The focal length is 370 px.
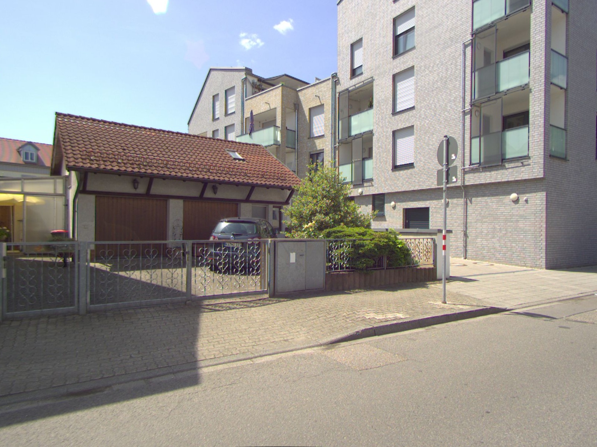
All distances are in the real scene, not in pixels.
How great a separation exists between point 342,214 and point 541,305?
224 inches

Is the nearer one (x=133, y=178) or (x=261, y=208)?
(x=133, y=178)

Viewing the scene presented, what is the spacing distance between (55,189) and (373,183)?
1524 cm

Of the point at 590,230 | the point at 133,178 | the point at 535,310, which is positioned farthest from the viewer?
the point at 590,230

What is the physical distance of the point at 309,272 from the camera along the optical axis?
8065 mm

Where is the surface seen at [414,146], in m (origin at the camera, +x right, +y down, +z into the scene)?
(5.71, -3.69, 18.49)

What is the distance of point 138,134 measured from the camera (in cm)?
1450

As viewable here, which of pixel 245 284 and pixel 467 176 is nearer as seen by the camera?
pixel 245 284

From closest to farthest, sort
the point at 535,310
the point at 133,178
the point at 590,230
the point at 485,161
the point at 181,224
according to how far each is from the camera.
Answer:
the point at 535,310, the point at 133,178, the point at 181,224, the point at 485,161, the point at 590,230

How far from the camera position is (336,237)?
9005 millimetres

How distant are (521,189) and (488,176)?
1.33 m

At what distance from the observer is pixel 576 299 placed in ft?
28.3

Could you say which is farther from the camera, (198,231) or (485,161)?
(485,161)

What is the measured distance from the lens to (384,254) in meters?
9.60

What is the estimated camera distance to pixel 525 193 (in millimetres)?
14535

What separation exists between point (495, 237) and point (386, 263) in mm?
8196

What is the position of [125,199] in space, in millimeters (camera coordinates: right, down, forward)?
(-6180, -839, 12837)

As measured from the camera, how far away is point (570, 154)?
15.6 m

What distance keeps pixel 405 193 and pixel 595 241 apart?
27.6ft

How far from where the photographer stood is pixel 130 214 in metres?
12.9

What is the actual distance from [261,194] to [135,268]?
6998 mm

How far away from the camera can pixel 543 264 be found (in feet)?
46.4

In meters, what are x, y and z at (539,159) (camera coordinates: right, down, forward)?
(8.88, -2.25, 13.99)
